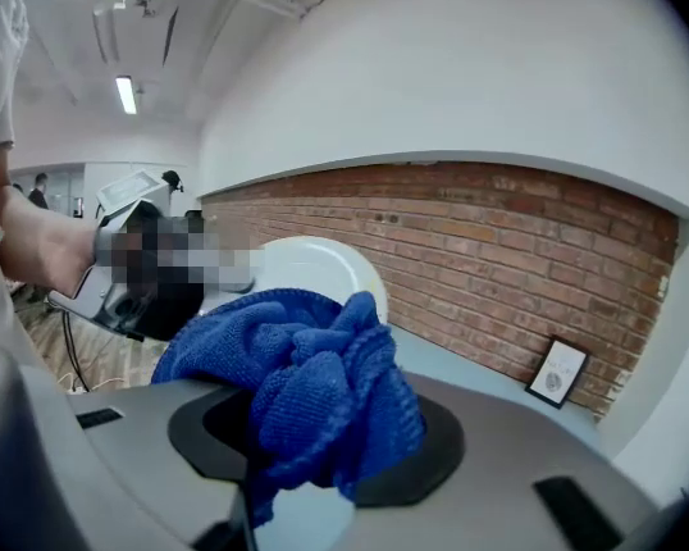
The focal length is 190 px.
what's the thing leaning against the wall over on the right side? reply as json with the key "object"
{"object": "black-framed picture"}
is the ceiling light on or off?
it's on
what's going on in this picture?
a gripper is holding a bunched-up blue cloth near a white plate, with someone's arm and another device on the left and a brick wall behind.
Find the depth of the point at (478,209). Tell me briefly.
About 58.2 cm.
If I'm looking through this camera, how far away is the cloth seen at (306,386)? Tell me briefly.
Maybe 6.9 cm.
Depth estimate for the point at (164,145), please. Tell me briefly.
247.7 cm or so.
